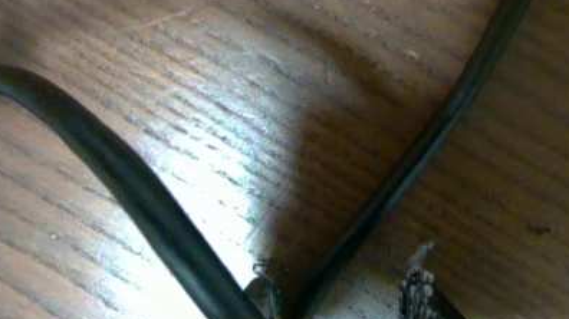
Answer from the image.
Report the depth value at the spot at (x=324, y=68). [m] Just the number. 0.089
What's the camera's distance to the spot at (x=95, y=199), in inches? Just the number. 4.1
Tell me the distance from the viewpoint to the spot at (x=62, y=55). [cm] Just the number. 9.7
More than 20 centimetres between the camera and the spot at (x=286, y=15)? No.
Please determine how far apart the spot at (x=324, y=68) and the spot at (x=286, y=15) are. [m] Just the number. 0.012
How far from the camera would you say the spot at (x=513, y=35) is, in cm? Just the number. 8.1
